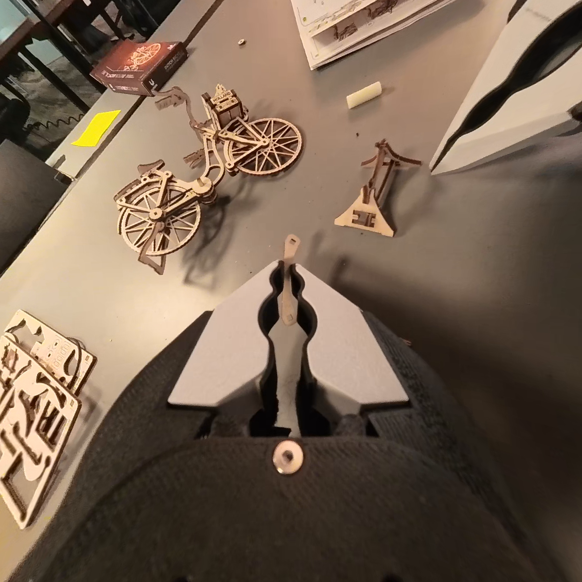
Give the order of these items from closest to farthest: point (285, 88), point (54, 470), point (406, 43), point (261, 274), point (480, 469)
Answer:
point (480, 469) < point (261, 274) < point (54, 470) < point (406, 43) < point (285, 88)

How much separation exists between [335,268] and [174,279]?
141 millimetres

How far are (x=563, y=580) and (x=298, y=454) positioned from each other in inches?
4.78

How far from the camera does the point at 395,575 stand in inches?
1.46

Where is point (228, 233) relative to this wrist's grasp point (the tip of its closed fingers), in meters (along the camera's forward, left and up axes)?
(0.059, 0.055, 0.034)

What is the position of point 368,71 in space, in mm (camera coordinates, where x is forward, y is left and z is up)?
(221, -70, 199)

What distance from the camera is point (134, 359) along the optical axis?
197mm

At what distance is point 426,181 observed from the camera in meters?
0.162

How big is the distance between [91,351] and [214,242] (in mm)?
147

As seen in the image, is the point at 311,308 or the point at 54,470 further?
the point at 54,470

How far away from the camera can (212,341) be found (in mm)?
83

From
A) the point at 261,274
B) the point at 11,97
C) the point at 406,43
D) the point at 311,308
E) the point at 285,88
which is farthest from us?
the point at 11,97

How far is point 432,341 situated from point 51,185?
1.946 ft

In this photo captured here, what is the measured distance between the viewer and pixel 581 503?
0.091 metres

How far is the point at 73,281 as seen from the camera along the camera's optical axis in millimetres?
270

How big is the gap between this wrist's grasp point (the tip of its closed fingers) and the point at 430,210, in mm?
95

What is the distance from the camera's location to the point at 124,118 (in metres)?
0.394

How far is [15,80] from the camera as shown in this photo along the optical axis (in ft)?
14.004

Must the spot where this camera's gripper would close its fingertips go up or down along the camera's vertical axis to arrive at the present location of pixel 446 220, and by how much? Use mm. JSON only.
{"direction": "up", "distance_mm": 28}

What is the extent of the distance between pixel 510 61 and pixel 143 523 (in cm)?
20.7

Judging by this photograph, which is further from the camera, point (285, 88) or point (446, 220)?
point (285, 88)

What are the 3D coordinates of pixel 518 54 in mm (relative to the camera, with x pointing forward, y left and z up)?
(111, -103, 107)

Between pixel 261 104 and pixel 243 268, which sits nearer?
pixel 243 268

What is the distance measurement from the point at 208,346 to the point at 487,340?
5.09 inches

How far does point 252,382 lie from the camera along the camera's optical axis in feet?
0.226

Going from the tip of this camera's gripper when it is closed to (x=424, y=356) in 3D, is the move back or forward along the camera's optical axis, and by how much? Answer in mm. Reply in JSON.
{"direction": "back", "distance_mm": 26}

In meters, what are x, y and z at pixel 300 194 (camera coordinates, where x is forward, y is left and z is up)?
(0.197, -0.008, 0.078)
